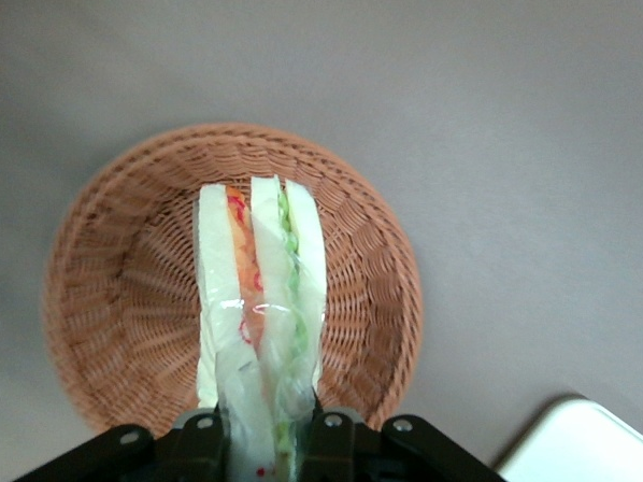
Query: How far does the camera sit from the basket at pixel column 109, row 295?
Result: 35.7 centimeters.
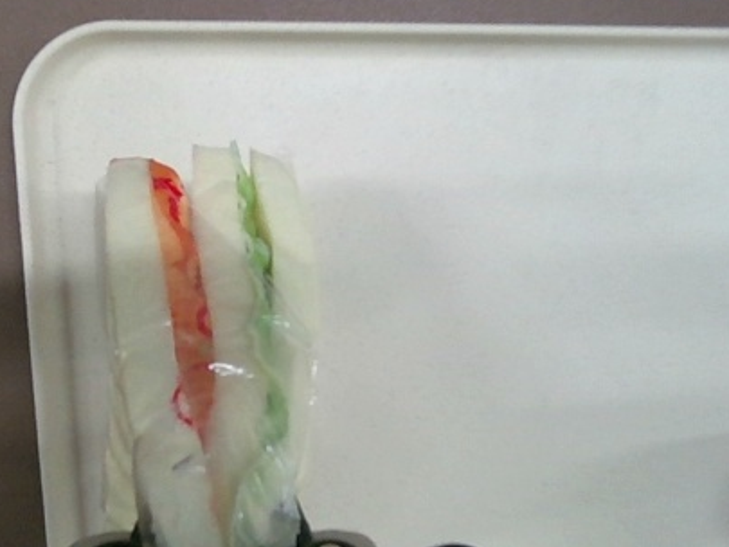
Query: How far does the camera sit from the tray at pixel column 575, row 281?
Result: 28.0 centimeters.
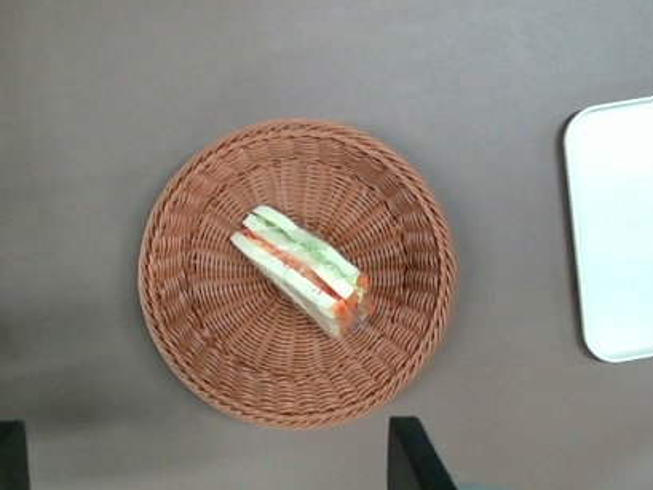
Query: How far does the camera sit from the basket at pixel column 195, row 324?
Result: 61.1 centimeters.
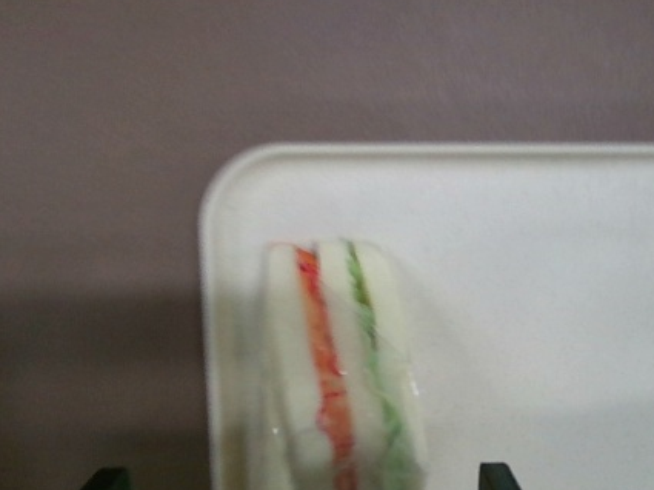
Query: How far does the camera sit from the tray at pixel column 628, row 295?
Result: 25.3 centimeters.
